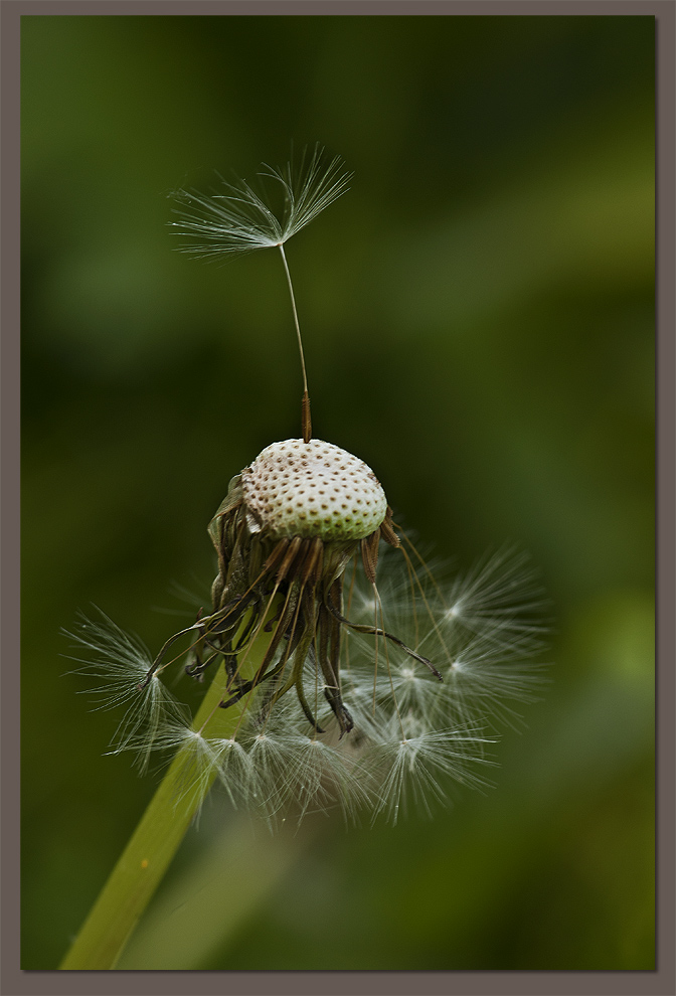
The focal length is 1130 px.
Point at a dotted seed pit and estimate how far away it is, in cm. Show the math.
Location: (314, 491)
Endpoints: (241, 475), (386, 508)
Span in pixels = √((386 − 241)² + (508 − 475)²) = 149 px
True span ≈ 1.3 cm
Distance = focal length × true span ÷ span in pixels = 1130 × 1.3 ÷ 149 = 9.9 cm
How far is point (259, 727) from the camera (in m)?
0.11
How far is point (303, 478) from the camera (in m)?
0.10
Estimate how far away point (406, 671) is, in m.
0.14
